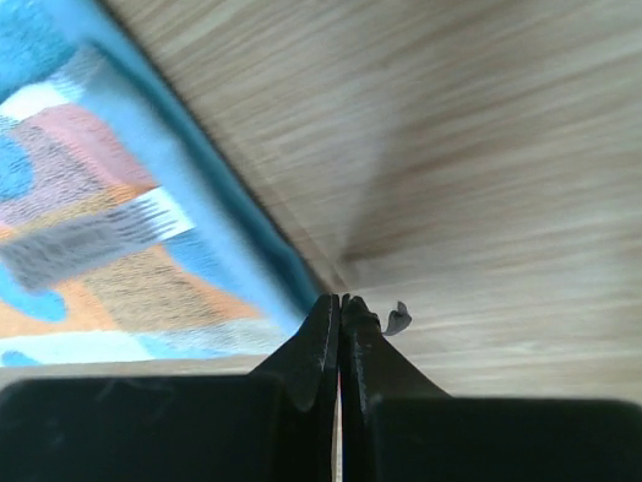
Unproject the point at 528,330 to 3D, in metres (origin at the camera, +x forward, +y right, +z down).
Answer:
(0.145, 0.064, 0.028)

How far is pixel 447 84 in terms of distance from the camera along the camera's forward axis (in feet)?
0.339

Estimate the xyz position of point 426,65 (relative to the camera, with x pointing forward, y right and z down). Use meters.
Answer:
(0.102, 0.023, -0.038)

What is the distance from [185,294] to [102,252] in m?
0.036

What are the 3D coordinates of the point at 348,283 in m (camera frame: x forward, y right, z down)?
(0.160, 0.009, 0.014)

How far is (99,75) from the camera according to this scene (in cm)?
13.2

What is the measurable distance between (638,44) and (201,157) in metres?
0.110

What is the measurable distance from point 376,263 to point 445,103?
58 mm

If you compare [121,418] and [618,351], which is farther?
[618,351]

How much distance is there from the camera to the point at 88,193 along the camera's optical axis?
16.8 centimetres

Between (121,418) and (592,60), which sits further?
(592,60)

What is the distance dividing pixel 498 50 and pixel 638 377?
0.112 metres

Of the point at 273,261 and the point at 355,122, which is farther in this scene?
the point at 273,261

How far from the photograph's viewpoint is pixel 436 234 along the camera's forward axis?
0.132m

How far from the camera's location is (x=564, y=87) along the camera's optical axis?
95 mm

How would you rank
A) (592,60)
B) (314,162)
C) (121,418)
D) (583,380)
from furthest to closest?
(583,380) > (314,162) > (592,60) > (121,418)

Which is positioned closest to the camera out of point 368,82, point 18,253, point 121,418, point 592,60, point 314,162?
point 121,418

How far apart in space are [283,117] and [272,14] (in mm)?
25

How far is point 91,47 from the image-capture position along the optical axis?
0.419 ft

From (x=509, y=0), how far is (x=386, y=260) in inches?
3.11

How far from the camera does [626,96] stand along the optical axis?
92mm

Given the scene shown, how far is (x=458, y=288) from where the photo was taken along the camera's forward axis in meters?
0.144

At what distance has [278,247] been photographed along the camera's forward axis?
0.521 ft
